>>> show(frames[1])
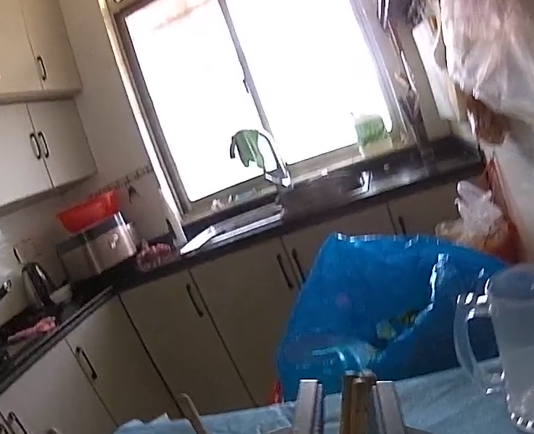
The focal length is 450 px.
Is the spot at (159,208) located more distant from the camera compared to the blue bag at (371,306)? Yes
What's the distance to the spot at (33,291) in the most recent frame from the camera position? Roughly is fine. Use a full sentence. Along the camera's viewing axis, the spot at (33,291) in the most recent frame is 1.8 m out.
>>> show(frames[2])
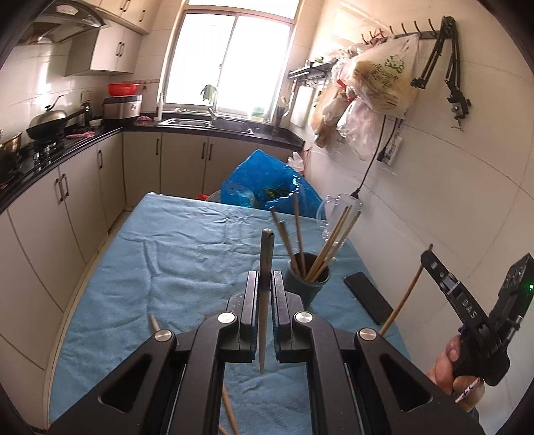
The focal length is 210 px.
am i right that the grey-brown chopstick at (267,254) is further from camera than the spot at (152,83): No
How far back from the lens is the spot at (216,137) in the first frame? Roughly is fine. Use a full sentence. The image puts the spot at (216,137) in the first frame at a depth of 2.2 m.
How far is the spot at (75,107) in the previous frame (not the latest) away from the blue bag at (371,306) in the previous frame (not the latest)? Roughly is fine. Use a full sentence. In the real scene, the spot at (75,107) in the previous frame (not the latest) and the blue bag at (371,306) in the previous frame (not the latest) are separated by 2.0 m, point to point.
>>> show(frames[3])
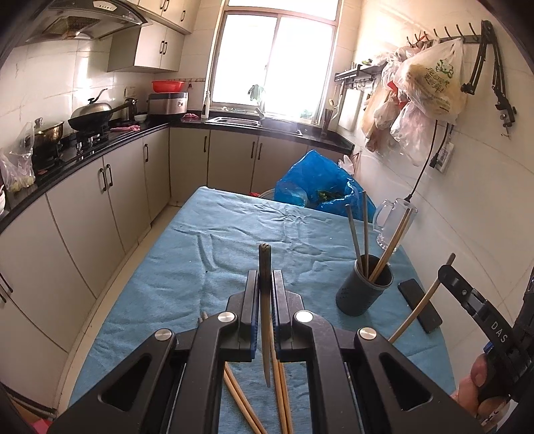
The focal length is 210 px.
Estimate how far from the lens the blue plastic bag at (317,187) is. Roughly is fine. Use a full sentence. Measured from the camera, the blue plastic bag at (317,187) is 0.9 m away.
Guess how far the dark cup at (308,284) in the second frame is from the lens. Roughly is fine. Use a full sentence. The image puts the dark cup at (308,284) in the second frame at a depth of 0.3 m.
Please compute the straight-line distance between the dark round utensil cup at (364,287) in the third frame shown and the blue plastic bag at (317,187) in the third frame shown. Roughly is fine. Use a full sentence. Between the dark round utensil cup at (364,287) in the third frame shown and the blue plastic bag at (317,187) in the third frame shown, the distance is 0.7 m.
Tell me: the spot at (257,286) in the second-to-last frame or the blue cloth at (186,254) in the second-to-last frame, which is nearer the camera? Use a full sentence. Of the spot at (257,286) in the second-to-last frame and the blue cloth at (186,254) in the second-to-last frame, the lower depth value goes to the spot at (257,286) in the second-to-last frame.
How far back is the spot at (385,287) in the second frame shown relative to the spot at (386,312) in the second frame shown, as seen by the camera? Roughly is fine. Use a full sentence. Along the optical axis, the spot at (385,287) in the second frame shown lies beyond the spot at (386,312) in the second frame shown by 0.2 m.
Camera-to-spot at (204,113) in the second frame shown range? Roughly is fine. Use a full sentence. The spot at (204,113) in the second frame shown appears at a camera distance of 1.7 m.
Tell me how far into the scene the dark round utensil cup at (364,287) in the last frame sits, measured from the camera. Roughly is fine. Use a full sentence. The dark round utensil cup at (364,287) in the last frame lies at roughly 0.3 m from the camera.
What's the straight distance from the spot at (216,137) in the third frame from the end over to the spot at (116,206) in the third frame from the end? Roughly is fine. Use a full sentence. The 3D distance between the spot at (216,137) in the third frame from the end and the spot at (116,206) in the third frame from the end comes to 0.6 m.
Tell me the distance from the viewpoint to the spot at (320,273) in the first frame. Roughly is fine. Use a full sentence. The spot at (320,273) in the first frame sits 0.8 m from the camera.
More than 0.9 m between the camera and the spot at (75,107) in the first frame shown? Yes
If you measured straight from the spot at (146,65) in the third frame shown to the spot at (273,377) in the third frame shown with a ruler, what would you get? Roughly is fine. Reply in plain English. Straight-line distance, the spot at (146,65) in the third frame shown to the spot at (273,377) in the third frame shown: 1.9 m.
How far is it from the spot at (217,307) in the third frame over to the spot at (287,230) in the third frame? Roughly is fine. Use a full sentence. As the crow flies, the spot at (217,307) in the third frame to the spot at (287,230) in the third frame is 0.3 m.
